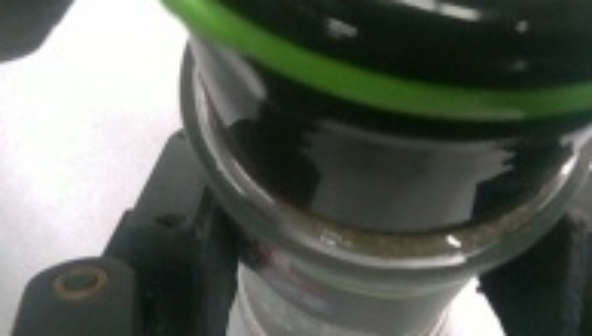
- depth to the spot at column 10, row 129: 15 cm
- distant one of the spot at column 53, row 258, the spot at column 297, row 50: the spot at column 53, row 258
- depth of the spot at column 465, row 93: 3 cm
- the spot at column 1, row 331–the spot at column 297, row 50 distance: 12 cm
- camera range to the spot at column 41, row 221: 14 cm
